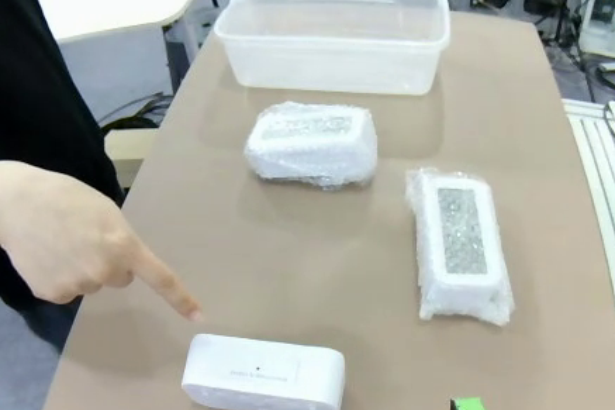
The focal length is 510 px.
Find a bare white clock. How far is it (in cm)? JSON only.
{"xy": [263, 378], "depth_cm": 40.8}
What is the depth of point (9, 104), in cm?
50.4
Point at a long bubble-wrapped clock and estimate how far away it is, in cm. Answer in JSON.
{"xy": [456, 241], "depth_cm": 48.9}
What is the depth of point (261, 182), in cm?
62.7
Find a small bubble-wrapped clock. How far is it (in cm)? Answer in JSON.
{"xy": [311, 144], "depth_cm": 56.3}
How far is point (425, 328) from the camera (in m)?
0.502
